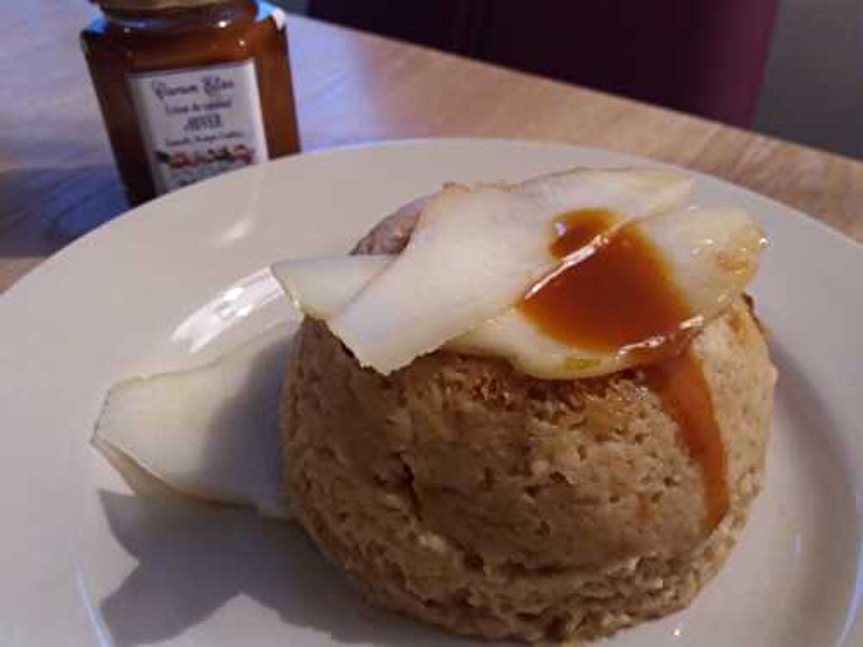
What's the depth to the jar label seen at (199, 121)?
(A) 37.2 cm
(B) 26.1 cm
A
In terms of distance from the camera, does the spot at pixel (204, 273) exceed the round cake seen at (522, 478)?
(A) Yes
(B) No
A
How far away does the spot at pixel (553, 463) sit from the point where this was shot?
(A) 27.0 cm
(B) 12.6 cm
A
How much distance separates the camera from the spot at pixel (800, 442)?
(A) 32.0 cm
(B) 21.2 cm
A
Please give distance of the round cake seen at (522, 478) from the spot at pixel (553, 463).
0.7 cm
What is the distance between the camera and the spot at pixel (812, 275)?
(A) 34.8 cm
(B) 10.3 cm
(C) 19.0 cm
A
